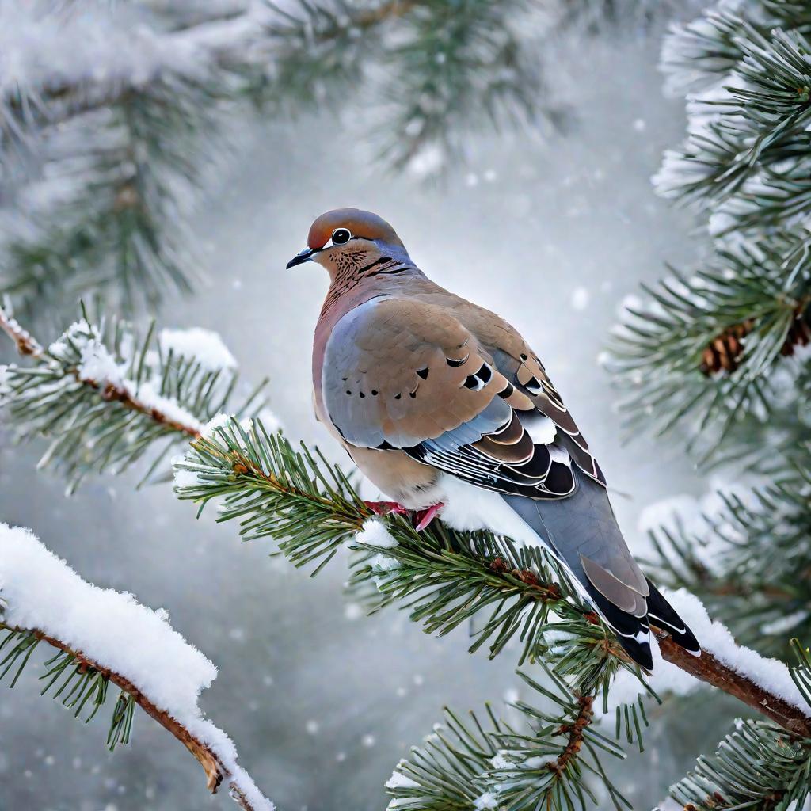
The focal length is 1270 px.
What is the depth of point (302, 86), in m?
0.866
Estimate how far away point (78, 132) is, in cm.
85.5
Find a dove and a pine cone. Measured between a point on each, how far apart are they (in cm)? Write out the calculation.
Dove: pixel (466, 419), depth ≈ 58.3 cm
Pine cone: pixel (725, 348), depth ≈ 65.1 cm
Gap across the image ≈ 14.1 cm
Depth gap = 65.1 − 58.3 = 6.8 cm
Distance = √(gap across the image² + depth gap²) = √(14.1² + 6.8²) = 15.7 cm
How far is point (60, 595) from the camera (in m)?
0.481
